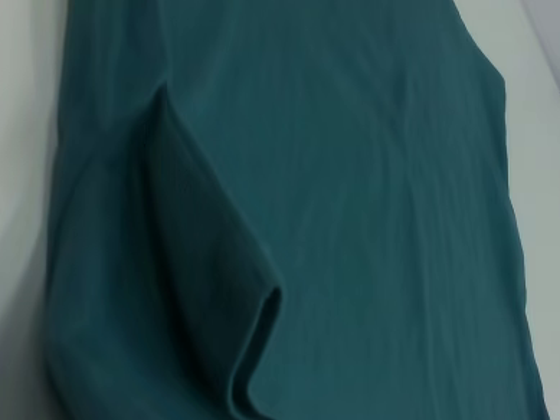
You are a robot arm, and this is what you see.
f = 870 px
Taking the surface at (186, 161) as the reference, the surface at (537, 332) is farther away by 50cm.
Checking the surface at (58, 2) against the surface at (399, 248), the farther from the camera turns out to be the surface at (399, 248).
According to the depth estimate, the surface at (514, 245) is 70cm from the camera.
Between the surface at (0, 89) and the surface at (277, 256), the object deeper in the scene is the surface at (277, 256).
